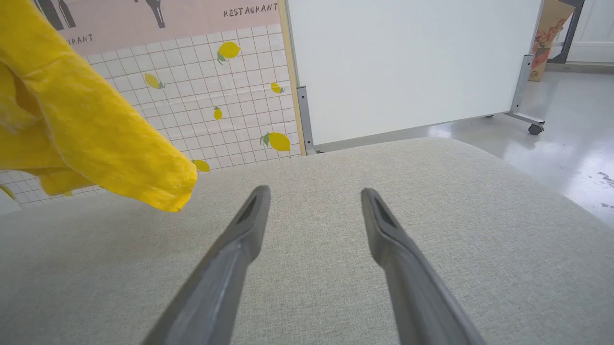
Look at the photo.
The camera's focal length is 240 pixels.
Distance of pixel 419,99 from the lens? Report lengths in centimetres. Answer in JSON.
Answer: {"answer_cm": 118.3}
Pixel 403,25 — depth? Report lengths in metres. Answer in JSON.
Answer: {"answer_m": 1.004}
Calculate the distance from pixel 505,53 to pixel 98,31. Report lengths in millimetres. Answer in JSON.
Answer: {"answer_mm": 1690}
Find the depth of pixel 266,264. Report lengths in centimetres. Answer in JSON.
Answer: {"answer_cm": 25.7}
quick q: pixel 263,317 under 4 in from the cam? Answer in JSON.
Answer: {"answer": false}
